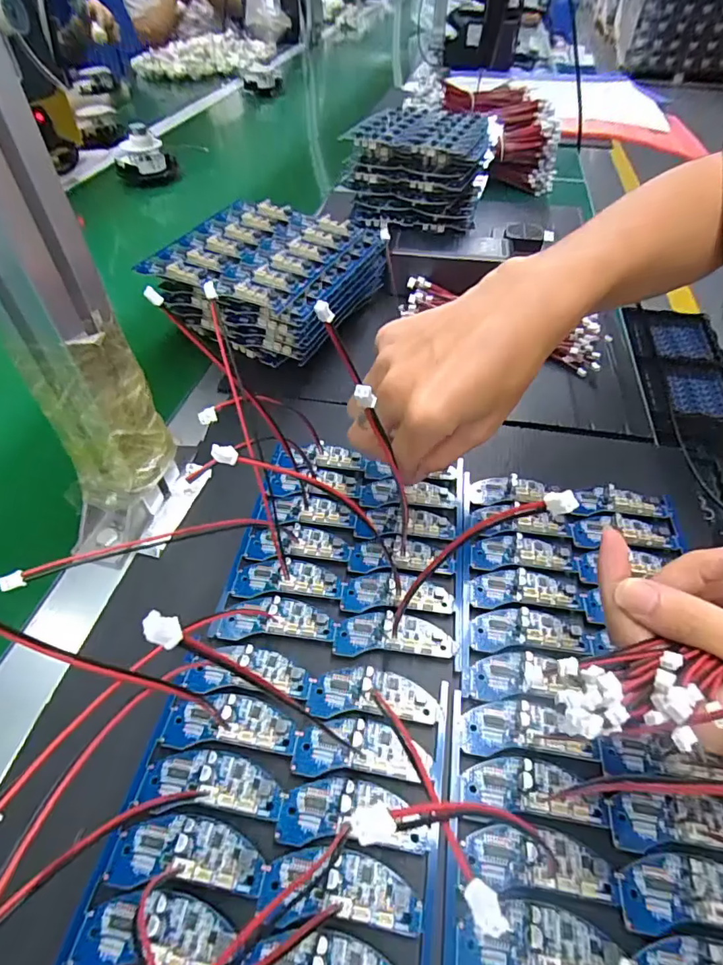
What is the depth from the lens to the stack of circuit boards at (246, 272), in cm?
44.5
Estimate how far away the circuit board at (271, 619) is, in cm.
27.9
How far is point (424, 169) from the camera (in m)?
0.521
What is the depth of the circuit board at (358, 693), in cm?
25.2
